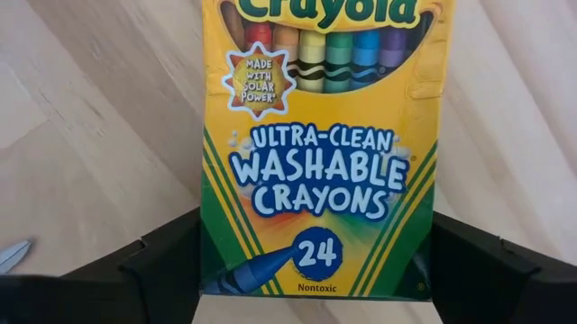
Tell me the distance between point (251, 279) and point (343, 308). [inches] about 1.9in
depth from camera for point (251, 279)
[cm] about 8.4cm
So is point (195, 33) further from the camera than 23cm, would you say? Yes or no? no
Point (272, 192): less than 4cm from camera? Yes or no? no
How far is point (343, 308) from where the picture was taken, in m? about 0.112m
